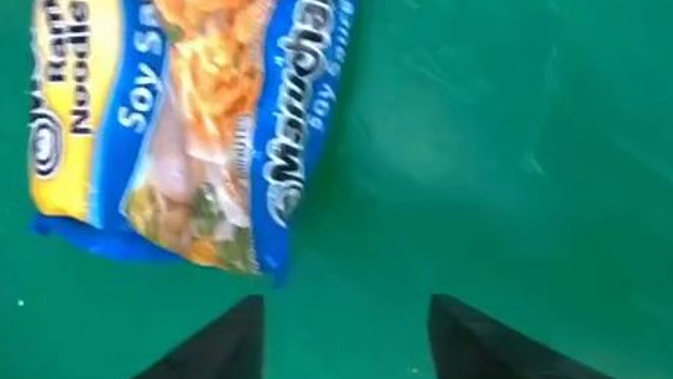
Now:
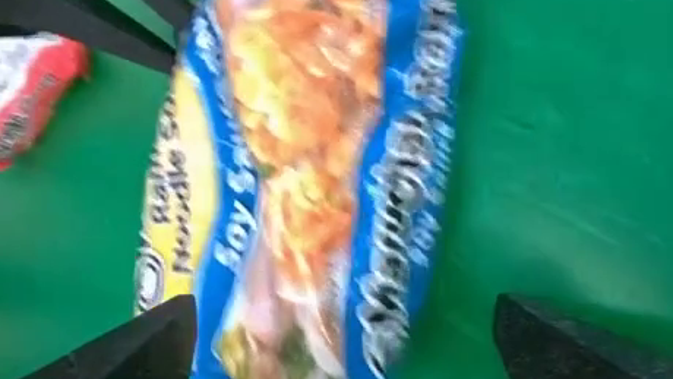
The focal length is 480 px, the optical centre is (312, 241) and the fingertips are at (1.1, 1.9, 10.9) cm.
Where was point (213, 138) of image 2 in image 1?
out of view
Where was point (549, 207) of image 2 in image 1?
[430, 76]
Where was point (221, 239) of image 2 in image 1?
[125, 103]
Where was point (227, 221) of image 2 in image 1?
[131, 85]
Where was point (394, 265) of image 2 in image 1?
[296, 128]
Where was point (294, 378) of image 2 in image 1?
[204, 229]
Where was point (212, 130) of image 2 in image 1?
out of view
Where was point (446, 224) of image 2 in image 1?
[342, 92]
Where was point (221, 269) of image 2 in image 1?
[126, 133]
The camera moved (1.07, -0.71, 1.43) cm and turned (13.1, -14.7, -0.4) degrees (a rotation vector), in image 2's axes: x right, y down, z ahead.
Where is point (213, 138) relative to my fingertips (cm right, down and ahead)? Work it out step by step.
Match in image 1: out of view, so can't triangulate
Estimated depth ~ 14.2 cm
Right of the camera = (x - centre x) * depth / focal length = (213 - 312) * 14.2 / 480 = -2.9 cm
Down from the camera = (y - centre y) * depth / focal length = (138 - 241) * 14.2 / 480 = -3.0 cm
From the fingertips = (right, down, depth) - fingertips = (-2.9, -3.0, 14.2) - (1.1, 1.9, 10.9) = (-4.0, -4.9, 3.3) cm
If I closed now, would that point be between the fingertips? no
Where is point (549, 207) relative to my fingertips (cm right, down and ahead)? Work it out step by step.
Match in image 1: (430, 76)
Lens distortion: small
With the camera's turn undone = (430, 76) rotated by (-13.1, 14.7, 0.4) degrees = (563, 183)
Disparity in y = 183 - 207 = -24 px
Pixels from centre = 183 - 241 = -58 px
Depth = (focal length * move down - pixels from centre * move ahead) / disparity = (480 * (-0.71) - (-58) * 1.43) / (-24) = (-340.8 - (-82.94)) / (-24) = -257.86 / (-24) = 10.7 cm
Right of the camera = (x - centre x) * depth / focal length = (549 - 312) * 10.7 / 480 = 5.3 cm
Down from the camera = (y - centre y) * depth / focal length = (207 - 241) * 10.7 / 480 = -0.8 cm
From the fingertips = (right, down, depth) - fingertips = (5.3, -0.8, 10.7) - (1.1, 1.9, 10.9) = (4.2, -2.7, -0.2) cm
If I closed now, would that point be between the fingertips? no
